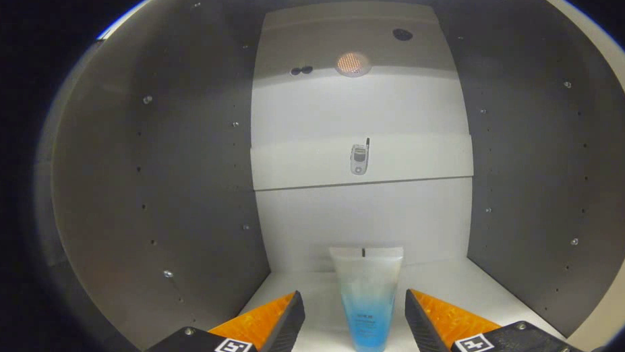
Q1. If you stretched a string from pixel (x=307, y=219) straight to the small grey phone seen at (x=359, y=158), how long would it be? Measure in cm.
A1. 13.1 cm

Q2. Guess how far the shelf seen at (x=420, y=164) is from the lens. Measure in cm.
A2. 30.1 cm

Q3. Depth estimate for pixel (x=307, y=219), please. Measure in cm.
A3. 33.0 cm

Q4. So how far away from us is pixel (x=373, y=312) in this picture? Measure in cm.
A4. 12.1 cm

Q5. From where this photo was taken, how far away is pixel (x=477, y=216)? Measure in cm.
A5. 26.5 cm

Q6. Tell me the distance from the viewpoint to the cabinet seen at (x=191, y=170). Measure in cm.
A6. 20.8 cm

